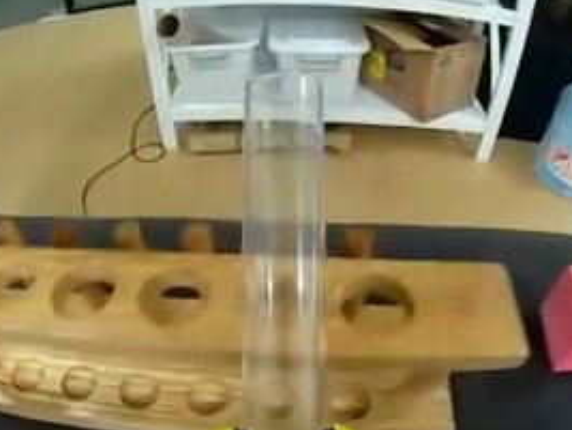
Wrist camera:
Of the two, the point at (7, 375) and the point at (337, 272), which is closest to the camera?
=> point at (337, 272)
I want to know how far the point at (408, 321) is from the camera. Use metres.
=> 0.12
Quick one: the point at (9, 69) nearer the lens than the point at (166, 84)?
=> no
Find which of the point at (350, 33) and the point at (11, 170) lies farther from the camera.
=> point at (11, 170)
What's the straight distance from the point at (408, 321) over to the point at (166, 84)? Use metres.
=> 1.46
